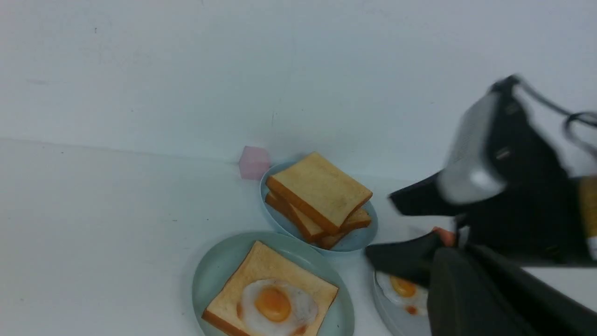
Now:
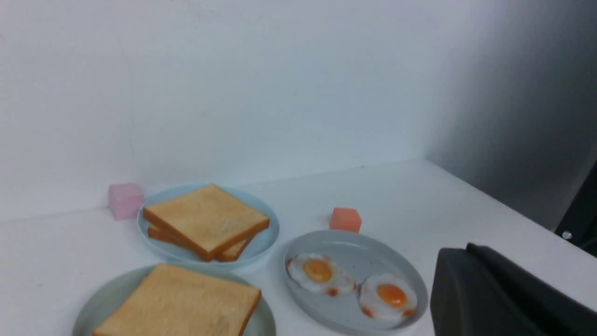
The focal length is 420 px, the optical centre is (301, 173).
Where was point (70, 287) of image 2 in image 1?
[196, 230]
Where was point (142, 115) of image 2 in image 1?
[288, 95]
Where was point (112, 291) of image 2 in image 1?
[229, 246]
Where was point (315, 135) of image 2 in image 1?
[437, 147]
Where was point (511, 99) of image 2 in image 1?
out of view
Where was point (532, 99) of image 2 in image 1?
out of view
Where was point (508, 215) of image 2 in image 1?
out of view
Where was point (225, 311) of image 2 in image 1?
[316, 299]
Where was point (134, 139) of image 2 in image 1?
[275, 114]
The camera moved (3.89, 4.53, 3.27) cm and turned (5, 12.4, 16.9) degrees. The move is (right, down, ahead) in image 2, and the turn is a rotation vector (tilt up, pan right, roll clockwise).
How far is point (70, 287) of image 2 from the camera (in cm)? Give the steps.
Same point in image 1: (196, 230)
Lens distortion: small
Corrected for the turn = (196, 230) rotated by (-5, -12.4, -16.9) degrees = (120, 319)
Disparity in x = 120 - 70 = 50 px
Pixels from centre = 120 - 301 = -181 px
Depth = (focal length · move right - pixels from centre · move ahead) / disparity = (420 · 3.89 - (-181) · 3.27) / 50 = (1633.8 - (-591.87)) / 50 = 2225.67 / 50 = 44.5 cm
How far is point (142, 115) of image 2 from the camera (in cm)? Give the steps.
Same point in image 1: (288, 95)
Lens distortion: small
Corrected for the turn = (288, 95) rotated by (-5, -12.4, -16.9) degrees = (179, 151)
Disparity in x = 179 - 142 = 37 px
Pixels from centre = 179 - 301 = -122 px
Depth = (focal length · move right - pixels from centre · move ahead) / disparity = (420 · 3.89 - (-122) · 3.27) / 37 = (1633.8 - (-398.94)) / 37 = 2032.74 / 37 = 54.9 cm
